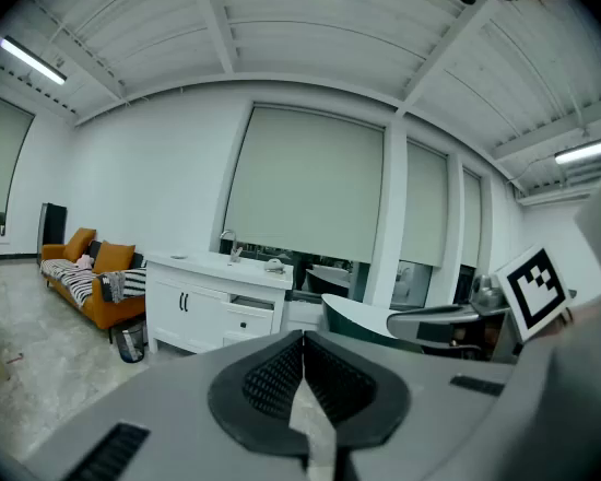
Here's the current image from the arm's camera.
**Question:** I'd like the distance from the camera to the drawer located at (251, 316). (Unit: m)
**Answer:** Roughly 0.82 m.

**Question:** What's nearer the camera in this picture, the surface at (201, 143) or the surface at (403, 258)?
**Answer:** The surface at (201, 143) sits closer.

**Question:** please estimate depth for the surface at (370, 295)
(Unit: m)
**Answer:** It's about 1.52 m away.

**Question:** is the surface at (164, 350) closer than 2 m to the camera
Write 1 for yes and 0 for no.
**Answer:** 1

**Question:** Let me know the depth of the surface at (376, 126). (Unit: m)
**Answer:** It's about 1.71 m away.

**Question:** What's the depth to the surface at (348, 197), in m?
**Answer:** I'd say 1.66 m.

